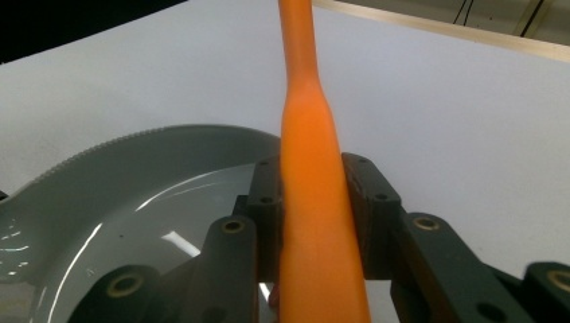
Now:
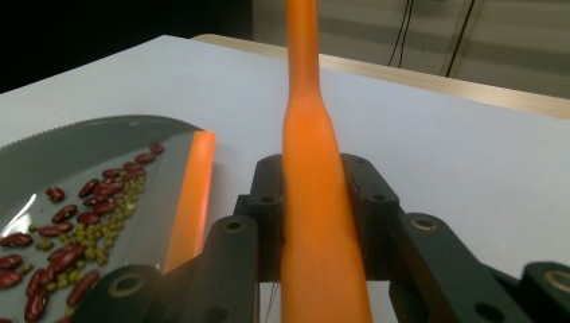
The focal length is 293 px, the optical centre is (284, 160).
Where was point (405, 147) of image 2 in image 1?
[543, 128]
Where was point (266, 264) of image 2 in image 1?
on the gripper
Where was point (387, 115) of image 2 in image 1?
[510, 87]
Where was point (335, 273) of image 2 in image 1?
moved
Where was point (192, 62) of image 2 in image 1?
[261, 16]
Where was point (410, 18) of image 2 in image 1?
out of view
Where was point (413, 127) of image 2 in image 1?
[548, 103]
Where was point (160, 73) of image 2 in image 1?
[228, 27]
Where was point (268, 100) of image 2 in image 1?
[358, 62]
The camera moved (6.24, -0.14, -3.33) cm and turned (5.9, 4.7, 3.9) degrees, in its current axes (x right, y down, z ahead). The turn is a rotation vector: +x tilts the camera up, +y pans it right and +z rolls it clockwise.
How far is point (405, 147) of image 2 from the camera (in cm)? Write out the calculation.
In image 1: (543, 128)
Lens distortion: small
Without the rotation = (543, 128) rotated by (-5.9, -4.7, -3.9) degrees = (500, 144)
Disparity in x = 500 - 405 = 95 px
Pixels from centre = 500 - 284 = 216 px
Depth = (focal length * move right - pixels from centre * move ahead) / disparity = (293 * 6.24 - 216 * (-3.33)) / 95 = (1828.32 - (-719.28)) / 95 = 2547.6 / 95 = 26.8 cm
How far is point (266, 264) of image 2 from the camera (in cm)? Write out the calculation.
In image 1: it moves with the camera, so can't triangulate
Depth ~ 7.9 cm
